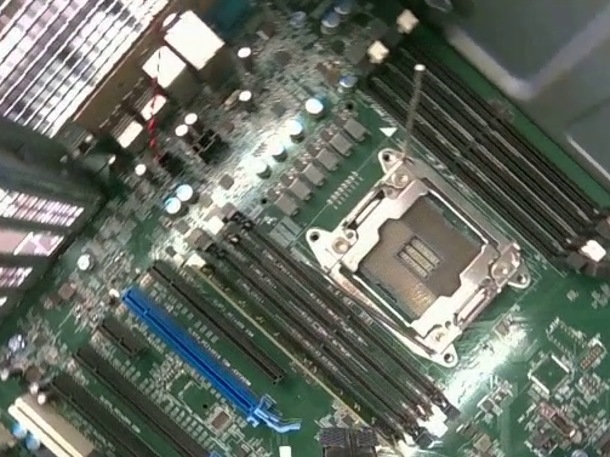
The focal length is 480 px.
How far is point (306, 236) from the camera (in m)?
0.252
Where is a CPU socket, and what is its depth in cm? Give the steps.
Pixel: (414, 253)
Opposite edges: (359, 203), (479, 313)
Size in pixels = √((479 − 359)² + (313 − 203)²) = 163 px
Physical size ≈ 8.4 cm
Distance from the camera = focal length × physical size ÷ size in pixels = 480 × 8.4 ÷ 163 = 24.7 cm
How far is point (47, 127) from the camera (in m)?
0.210
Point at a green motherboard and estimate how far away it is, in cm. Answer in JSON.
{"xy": [543, 382], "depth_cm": 25.0}
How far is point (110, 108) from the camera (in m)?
0.230
